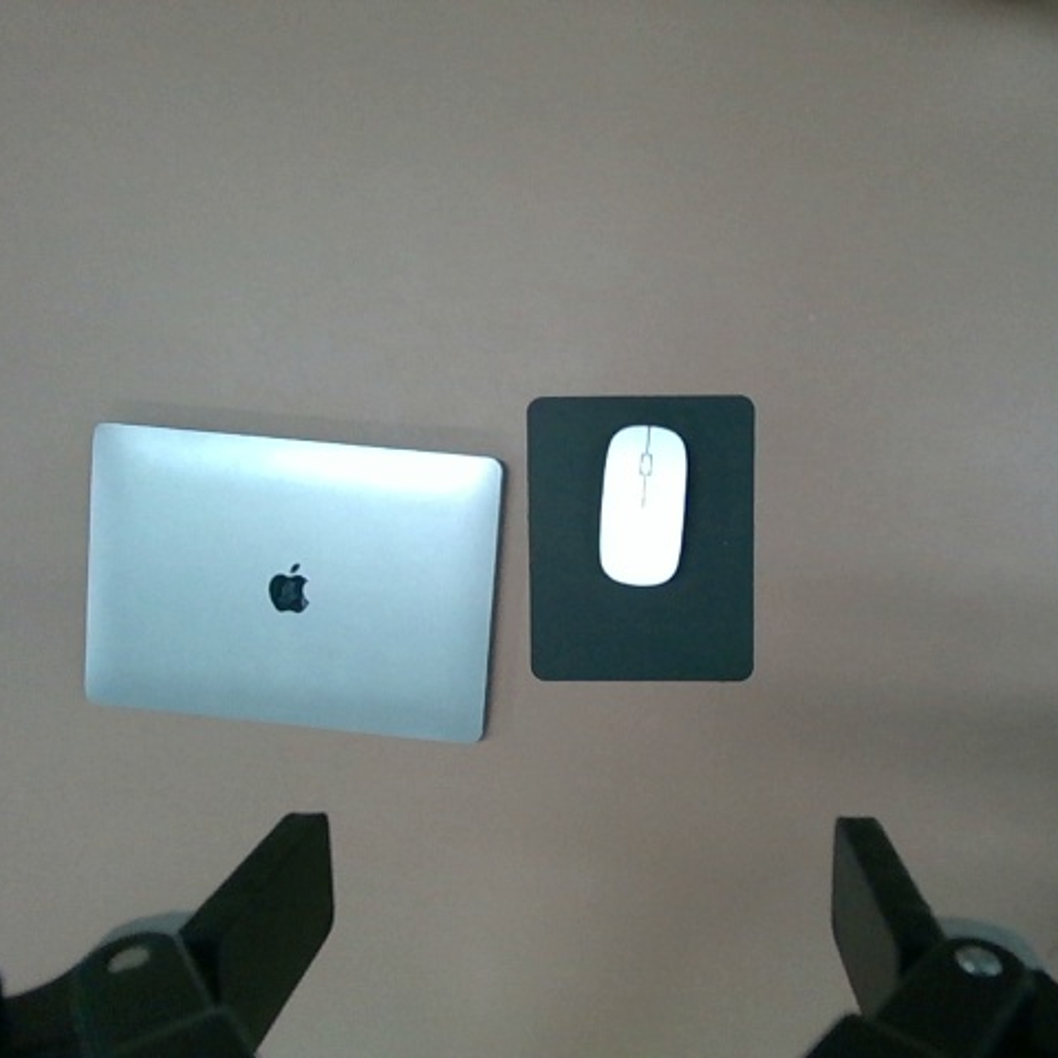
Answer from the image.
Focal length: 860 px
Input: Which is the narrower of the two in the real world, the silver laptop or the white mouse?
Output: The white mouse
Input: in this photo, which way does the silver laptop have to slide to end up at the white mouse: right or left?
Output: Right
